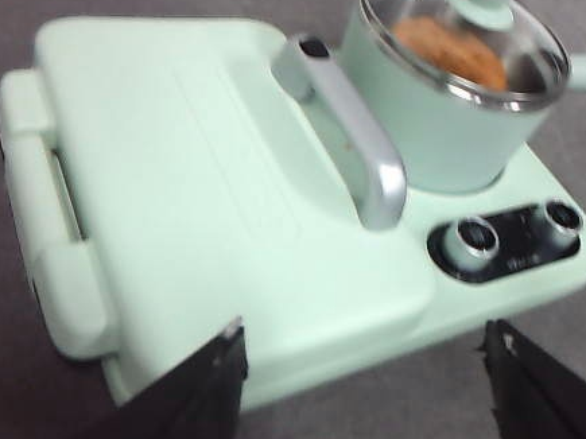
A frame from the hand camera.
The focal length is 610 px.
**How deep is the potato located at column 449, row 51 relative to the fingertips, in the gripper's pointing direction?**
About 12.4 in along the axis.

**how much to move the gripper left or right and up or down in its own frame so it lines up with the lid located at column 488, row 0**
You'd move 3.0 in to the right and 2.0 in up.

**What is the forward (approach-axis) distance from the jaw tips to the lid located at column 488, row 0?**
12.2 in along the approach axis.

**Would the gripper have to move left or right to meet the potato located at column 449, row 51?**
That's right.

